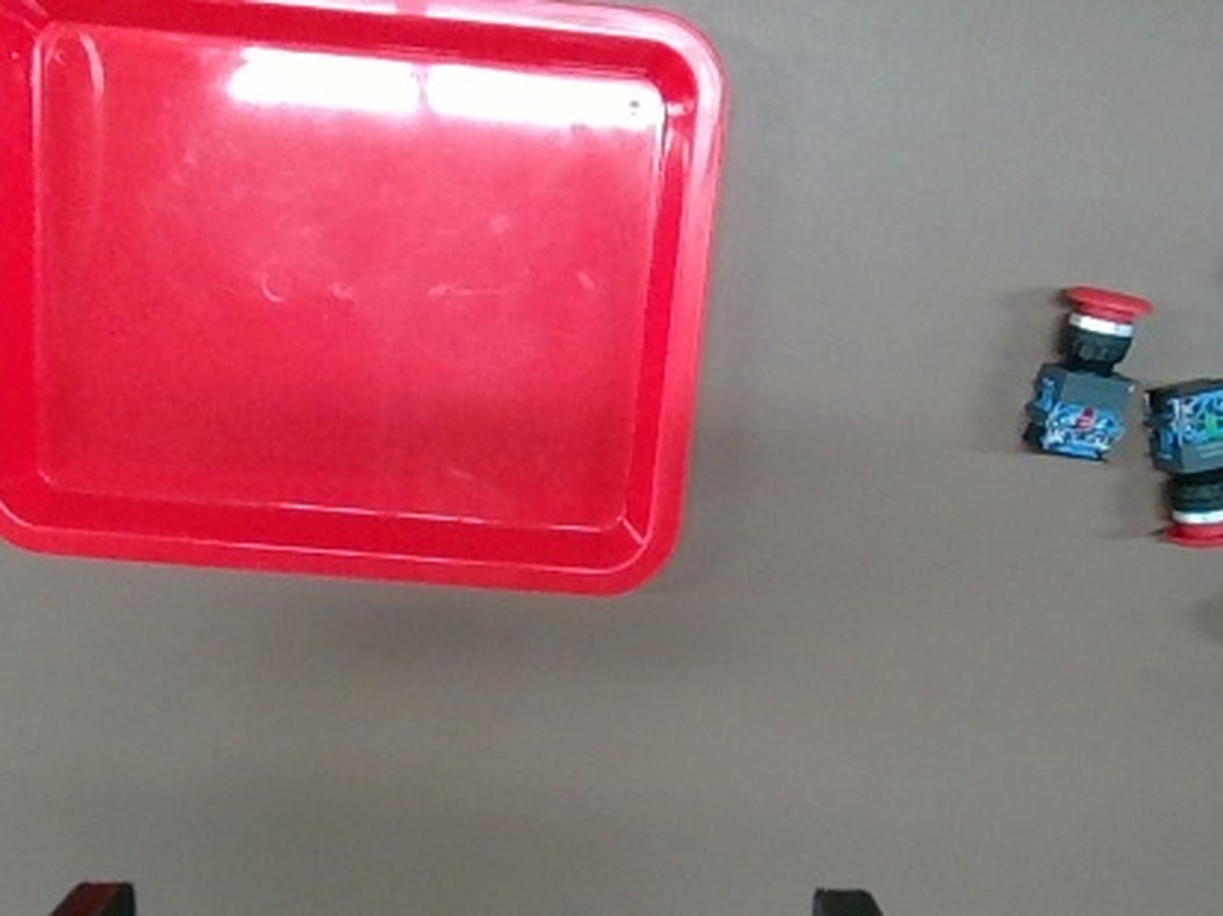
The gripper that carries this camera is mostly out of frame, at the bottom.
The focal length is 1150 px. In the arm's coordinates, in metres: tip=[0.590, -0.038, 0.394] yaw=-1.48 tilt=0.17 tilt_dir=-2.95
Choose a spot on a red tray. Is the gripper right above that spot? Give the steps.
Red tray: pixel (335, 258)
Going straight down, the gripper lands at: (514, 401)
Gap right in the image: about -0.082 m
Gap up in the image: about 0.069 m
Image right, in the arm's axes = (cos(yaw), sin(yaw)) = (cos(-1.48), sin(-1.48)) = (0.091, -0.996)
Image up, in the arm's axes = (-sin(yaw), cos(yaw)) = (0.996, 0.091)
Move = gap right * image right + gap up * image up = -0.082 * (0.091, -0.996) + 0.069 * (0.996, 0.091) = (0.061, 0.088) m
Goal = tip + move = (0.590, -0.038) + (0.061, 0.088) = (0.651, 0.050) m
Distance to move = sqrt(0.061^2 + 0.088^2) = 0.107 m
Lined up (within 0.02 m)? 0.107 >= 0.02, so no
